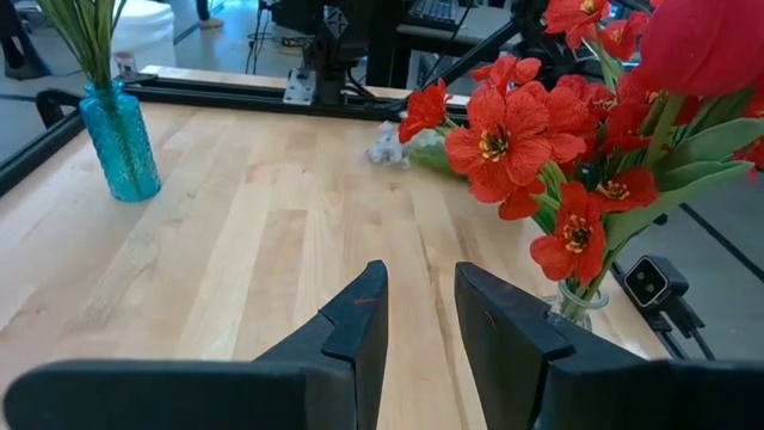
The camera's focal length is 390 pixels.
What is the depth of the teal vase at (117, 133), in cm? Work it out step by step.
Real span ~ 13.1 cm
Endpoints: (104, 90), (138, 200)
Span in pixels = sqrt((138 - 104)**2 + (200 - 90)**2) = 115 px
Depth = focal length * real span / span in pixels = 390 * 13.1 / 115 = 44.4 cm
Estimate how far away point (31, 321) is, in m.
0.330
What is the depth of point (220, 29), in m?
3.752
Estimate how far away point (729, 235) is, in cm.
210.6
